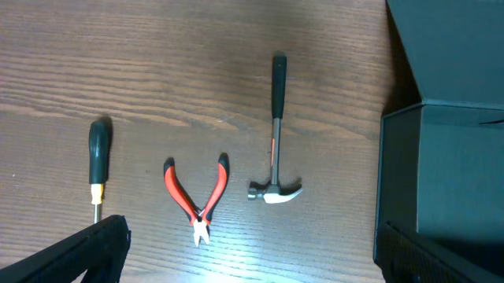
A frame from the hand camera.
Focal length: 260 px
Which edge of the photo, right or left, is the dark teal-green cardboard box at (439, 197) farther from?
left
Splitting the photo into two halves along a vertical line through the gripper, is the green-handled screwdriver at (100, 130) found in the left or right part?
left
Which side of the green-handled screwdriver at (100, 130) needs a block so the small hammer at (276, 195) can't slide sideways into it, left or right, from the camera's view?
right
